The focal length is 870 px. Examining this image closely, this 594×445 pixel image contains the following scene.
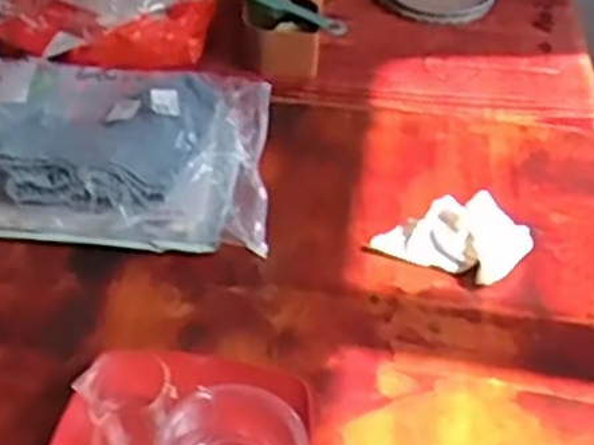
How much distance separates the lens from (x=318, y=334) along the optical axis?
0.810 metres

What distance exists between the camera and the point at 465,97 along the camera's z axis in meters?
1.082

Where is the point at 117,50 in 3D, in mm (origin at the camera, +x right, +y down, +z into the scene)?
(-215, -205, 1052)

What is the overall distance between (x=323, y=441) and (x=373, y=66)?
554 mm

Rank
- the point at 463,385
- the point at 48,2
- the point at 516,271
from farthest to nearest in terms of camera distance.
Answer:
the point at 48,2 > the point at 516,271 > the point at 463,385

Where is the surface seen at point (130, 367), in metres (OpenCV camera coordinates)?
(-0.141, 0.123, 0.731)

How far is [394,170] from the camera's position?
3.196 ft

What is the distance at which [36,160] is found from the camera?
87.9cm

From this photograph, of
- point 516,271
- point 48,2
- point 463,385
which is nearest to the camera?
point 463,385

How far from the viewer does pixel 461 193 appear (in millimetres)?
953

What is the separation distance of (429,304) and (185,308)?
9.18 inches

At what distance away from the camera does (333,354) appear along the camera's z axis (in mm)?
789

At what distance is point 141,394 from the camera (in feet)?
2.392

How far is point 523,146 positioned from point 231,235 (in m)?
0.357

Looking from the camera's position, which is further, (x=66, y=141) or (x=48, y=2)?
(x=48, y=2)

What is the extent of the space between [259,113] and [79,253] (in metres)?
0.280

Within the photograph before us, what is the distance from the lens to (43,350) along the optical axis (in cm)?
79.7

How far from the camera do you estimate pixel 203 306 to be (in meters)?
0.817

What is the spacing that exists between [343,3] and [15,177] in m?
0.561

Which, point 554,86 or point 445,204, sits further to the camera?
point 554,86

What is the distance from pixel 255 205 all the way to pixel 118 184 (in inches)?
5.54

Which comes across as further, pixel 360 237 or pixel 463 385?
pixel 360 237

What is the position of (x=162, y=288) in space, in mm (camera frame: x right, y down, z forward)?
(-129, 64, 834)
